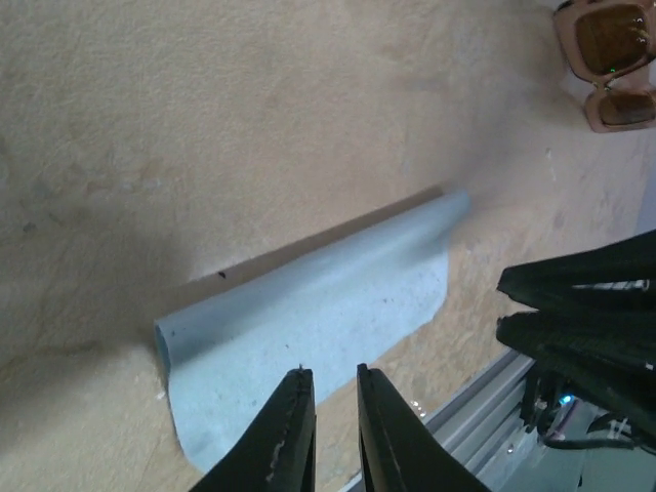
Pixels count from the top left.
depth difference (point <506, 94> farther than point <288, 214>) = 79 millimeters
depth difference (point <555, 263> farther than point <144, 467>) = 38 millimeters
depth difference (point <535, 344> farther than point <93, 358>) = 51 millimeters
d(point <555, 263>, point <144, 467>) = 153 millimeters
point <520, 323> z distance from camera = 144 millimeters
